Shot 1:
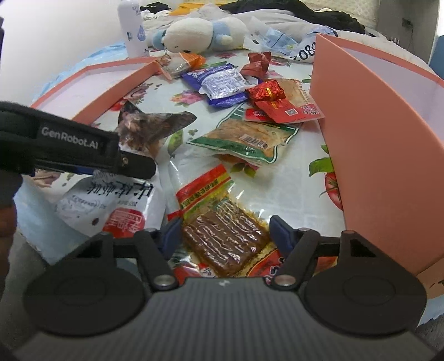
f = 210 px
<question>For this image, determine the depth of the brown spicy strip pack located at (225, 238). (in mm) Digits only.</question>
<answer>154</answer>
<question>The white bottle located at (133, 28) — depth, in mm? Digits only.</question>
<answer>391</answer>
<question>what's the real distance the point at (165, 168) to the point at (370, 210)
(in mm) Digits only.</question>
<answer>200</answer>
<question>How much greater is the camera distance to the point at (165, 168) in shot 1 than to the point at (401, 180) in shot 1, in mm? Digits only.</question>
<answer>134</answer>
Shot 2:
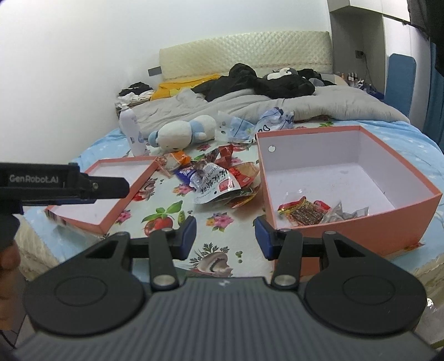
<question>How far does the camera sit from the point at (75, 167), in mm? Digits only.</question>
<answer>107</answer>
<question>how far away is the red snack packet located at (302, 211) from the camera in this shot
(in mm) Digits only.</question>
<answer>396</answer>
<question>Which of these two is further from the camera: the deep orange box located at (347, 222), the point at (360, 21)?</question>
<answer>point at (360, 21)</answer>
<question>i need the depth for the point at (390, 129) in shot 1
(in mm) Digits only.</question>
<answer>98</answer>
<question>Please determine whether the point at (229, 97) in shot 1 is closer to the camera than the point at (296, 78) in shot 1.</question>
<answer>Yes.</answer>
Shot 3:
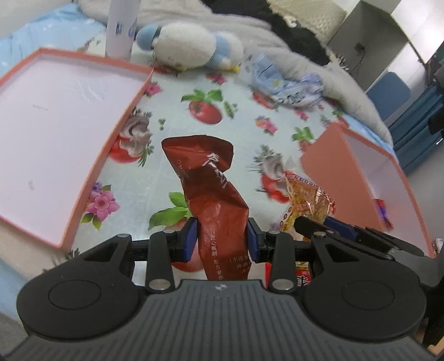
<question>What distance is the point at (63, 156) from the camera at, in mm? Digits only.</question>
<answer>224</answer>
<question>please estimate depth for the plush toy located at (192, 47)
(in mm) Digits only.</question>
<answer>364</answer>
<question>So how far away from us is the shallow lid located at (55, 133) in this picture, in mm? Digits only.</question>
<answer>232</answer>
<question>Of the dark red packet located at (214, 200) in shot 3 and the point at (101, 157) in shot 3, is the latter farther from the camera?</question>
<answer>Yes.</answer>
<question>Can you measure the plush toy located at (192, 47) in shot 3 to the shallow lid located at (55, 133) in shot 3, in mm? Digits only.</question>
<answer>305</answer>
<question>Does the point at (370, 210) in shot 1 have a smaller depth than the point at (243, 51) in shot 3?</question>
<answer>Yes.</answer>
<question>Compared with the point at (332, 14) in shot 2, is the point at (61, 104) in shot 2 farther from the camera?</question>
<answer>No.</answer>
